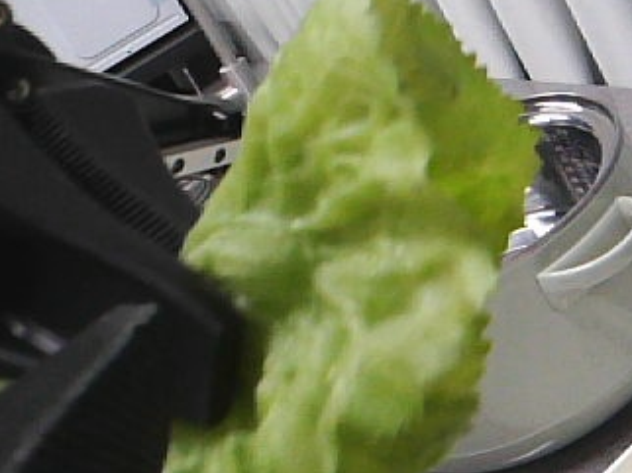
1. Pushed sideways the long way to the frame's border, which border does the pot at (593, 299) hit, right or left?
left
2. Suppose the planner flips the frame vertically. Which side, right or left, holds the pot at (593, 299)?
right
